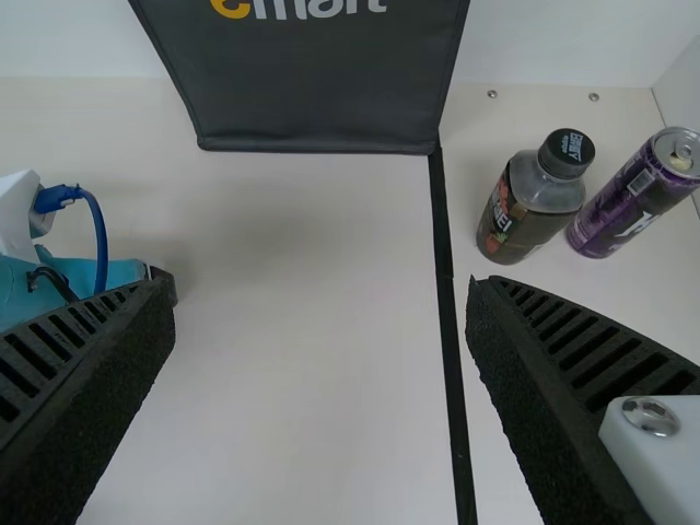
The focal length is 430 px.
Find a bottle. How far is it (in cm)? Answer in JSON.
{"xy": [538, 196], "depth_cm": 37.1}
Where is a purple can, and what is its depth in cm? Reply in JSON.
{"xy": [662, 174], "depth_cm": 36.1}
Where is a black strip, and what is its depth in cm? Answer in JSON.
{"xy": [465, 498], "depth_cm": 38.3}
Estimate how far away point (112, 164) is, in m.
0.532
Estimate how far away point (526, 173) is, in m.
0.375
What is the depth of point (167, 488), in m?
0.381
